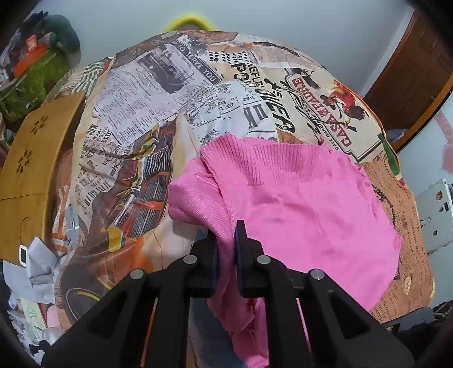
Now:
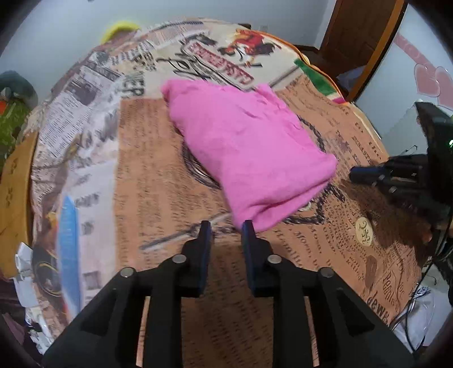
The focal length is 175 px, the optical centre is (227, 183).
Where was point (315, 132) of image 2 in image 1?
[392, 211]
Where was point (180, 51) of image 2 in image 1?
[284, 81]
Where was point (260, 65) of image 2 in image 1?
[355, 130]
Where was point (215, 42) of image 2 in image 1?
[317, 87]
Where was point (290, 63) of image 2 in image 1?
[376, 137]
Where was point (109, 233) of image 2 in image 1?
hidden
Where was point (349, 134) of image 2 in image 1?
[408, 216]
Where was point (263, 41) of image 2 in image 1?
[355, 103]
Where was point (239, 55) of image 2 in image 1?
[338, 112]
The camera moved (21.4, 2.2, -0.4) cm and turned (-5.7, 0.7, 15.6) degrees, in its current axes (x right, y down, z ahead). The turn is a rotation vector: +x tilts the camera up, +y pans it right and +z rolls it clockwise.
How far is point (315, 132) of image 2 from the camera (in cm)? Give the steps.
In image 1: (392, 211)
Lens distortion: too large to triangulate
Estimated depth ≈ 25.7 cm
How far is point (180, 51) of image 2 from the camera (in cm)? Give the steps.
In image 1: (284, 81)
Lens distortion: too large to triangulate
Estimated depth ≈ 40.3 cm
